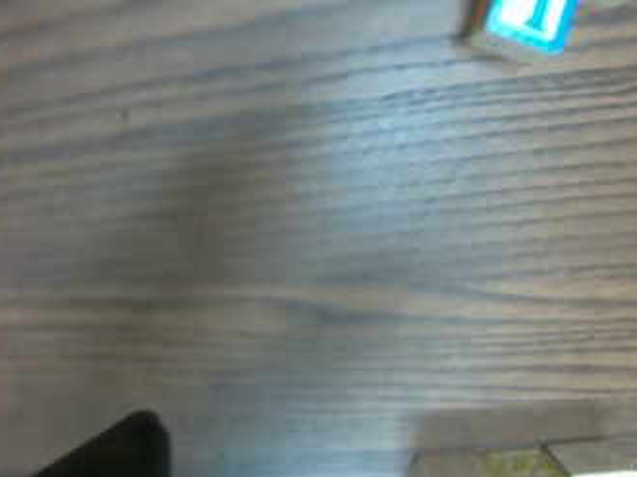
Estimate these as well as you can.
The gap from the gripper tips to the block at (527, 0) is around 18 centimeters.
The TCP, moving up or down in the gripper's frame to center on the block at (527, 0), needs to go 5 centimeters up.
